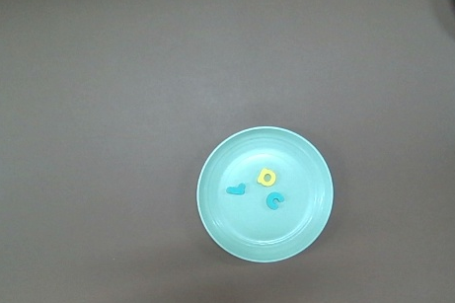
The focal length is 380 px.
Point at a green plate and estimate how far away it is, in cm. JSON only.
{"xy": [265, 221], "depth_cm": 57.7}
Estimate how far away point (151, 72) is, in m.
0.55
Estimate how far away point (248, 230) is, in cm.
57.7
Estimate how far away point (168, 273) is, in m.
0.59
